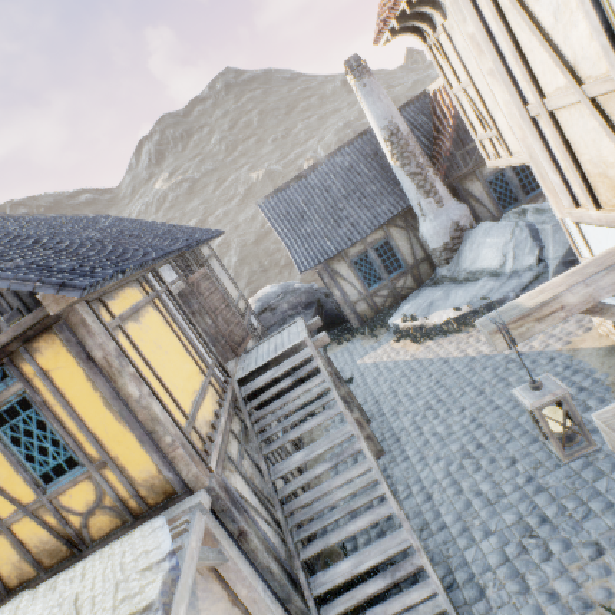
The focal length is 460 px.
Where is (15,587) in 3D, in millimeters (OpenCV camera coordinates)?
(-4068, 3876, 6056)

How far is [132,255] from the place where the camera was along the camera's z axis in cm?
695

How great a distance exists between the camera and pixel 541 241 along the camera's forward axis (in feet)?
41.6

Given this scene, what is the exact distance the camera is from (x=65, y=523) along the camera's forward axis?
587 centimetres

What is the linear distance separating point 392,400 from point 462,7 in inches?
363

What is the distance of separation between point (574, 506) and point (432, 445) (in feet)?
9.71

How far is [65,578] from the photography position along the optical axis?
5.48 metres

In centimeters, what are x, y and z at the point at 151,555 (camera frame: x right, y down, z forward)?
(-172, 271, 490)

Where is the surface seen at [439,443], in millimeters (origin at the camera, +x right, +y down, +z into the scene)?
(2513, 2640, 9218)

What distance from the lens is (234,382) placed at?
914 centimetres

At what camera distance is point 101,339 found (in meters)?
5.48

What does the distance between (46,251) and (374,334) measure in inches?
453

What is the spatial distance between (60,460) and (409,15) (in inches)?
325

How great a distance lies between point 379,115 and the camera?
48.6 ft

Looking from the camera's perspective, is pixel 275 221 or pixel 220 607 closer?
pixel 220 607

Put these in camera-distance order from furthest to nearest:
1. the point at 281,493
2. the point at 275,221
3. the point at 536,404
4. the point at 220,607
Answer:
the point at 275,221
the point at 281,493
the point at 220,607
the point at 536,404

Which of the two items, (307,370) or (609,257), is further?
(307,370)

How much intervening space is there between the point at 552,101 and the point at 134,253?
6.04 meters

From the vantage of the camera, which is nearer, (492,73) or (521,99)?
(521,99)

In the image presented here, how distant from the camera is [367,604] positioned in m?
6.71

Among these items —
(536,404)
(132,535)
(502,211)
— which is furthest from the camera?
(502,211)

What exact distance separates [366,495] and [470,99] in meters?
6.49

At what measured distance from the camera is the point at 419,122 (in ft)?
57.0
